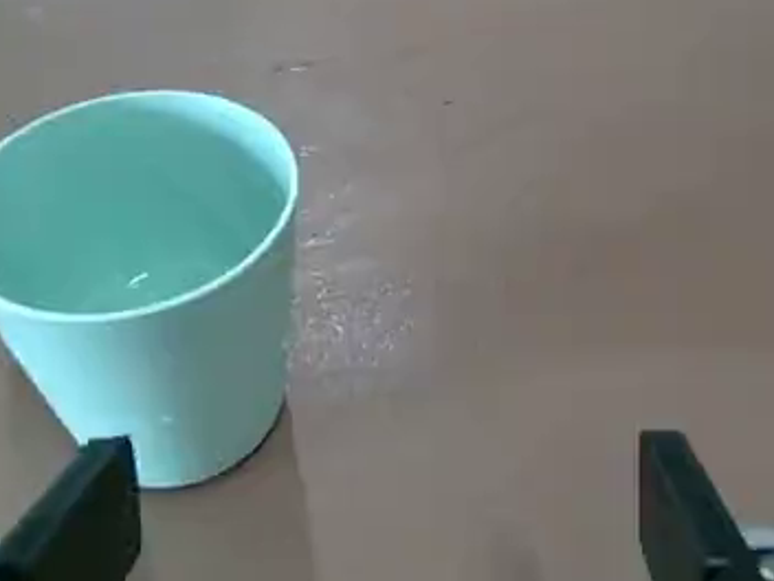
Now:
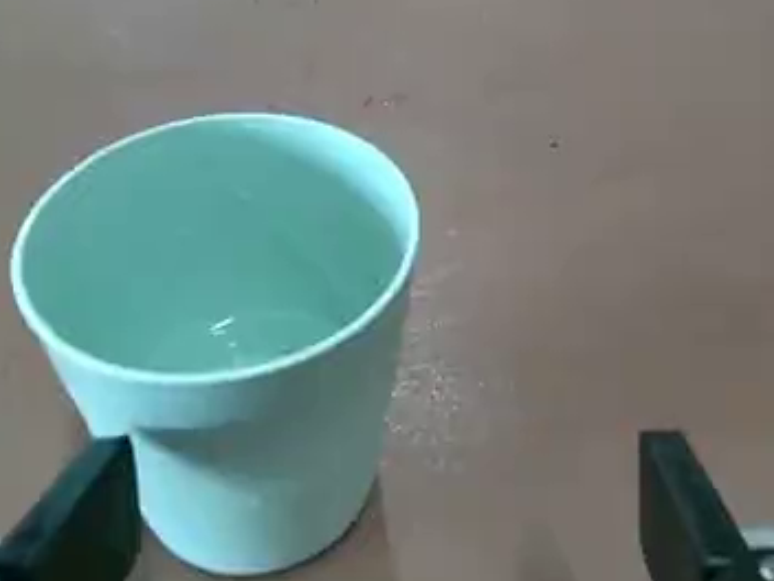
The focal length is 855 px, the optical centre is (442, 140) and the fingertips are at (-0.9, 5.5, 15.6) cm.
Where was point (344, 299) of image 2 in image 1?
[237, 248]
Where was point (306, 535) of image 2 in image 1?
[216, 452]
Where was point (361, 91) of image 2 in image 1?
[271, 58]
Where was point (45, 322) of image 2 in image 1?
out of view
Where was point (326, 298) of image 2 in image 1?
[229, 248]
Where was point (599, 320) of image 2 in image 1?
[489, 259]
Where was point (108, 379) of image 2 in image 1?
[30, 319]
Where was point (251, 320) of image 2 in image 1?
[163, 271]
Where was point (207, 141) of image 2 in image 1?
[114, 118]
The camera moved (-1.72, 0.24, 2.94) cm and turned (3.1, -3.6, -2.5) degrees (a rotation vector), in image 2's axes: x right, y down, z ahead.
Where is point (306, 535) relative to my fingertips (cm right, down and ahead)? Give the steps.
In image 1: (216, 452)
Lens distortion: small
Corrected for the turn = (216, 452) rotated by (-3.1, 3.6, 2.5) degrees = (254, 491)
Parallax in x = 254 - 306 = -52 px
Pixels from centre = 254 - 442 = -188 px
Depth = (focal length * move right - pixels from centre * move ahead) / parallax = (855 * (-1.72) - (-188) * 2.94) / (-52) = (-1470.6 - (-552.72)) / (-52) = -917.88 / (-52) = 17.7 cm
Right of the camera = (x - centre x) * depth / focal length = (306 - 442) * 17.7 / 855 = -2.8 cm
Down from the camera = (y - centre y) * depth / focal length = (535 - 140) * 17.7 / 855 = 8.2 cm
Offset = (right, down, depth) - fingertips = (-2.8, 8.2, 17.7) - (-0.9, 5.5, 15.6) = (-1.9, 2.7, 2.1) cm
Between the fingers? no
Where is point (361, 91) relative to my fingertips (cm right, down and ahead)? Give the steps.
In image 1: (271, 58)
Lens distortion: small
Corrected for the turn = (271, 58) rotated by (-3.1, 3.6, 2.5) degrees = (329, 99)
Parallax in x = 329 - 361 = -32 px
Pixels from centre = 329 - 442 = -113 px
Depth = (focal length * move right - pixels from centre * move ahead) / parallax = (855 * (-1.72) - (-113) * 2.94) / (-32) = (-1470.6 - (-332.22)) / (-32) = -1138.38 / (-32) = 35.6 cm
Right of the camera = (x - centre x) * depth / focal length = (361 - 442) * 35.6 / 855 = -3.4 cm
Down from the camera = (y - centre y) * depth / focal length = (91 - 140) * 35.6 / 855 = -2.0 cm
Offset = (right, down, depth) - fingertips = (-3.4, -2.0, 35.6) - (-0.9, 5.5, 15.6) = (-2.5, -7.5, 20.0) cm
Between the fingers? no
